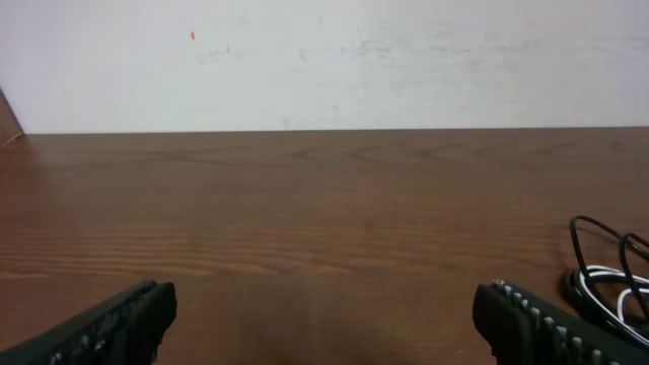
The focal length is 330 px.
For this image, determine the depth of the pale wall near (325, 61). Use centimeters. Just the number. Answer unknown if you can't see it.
54.4
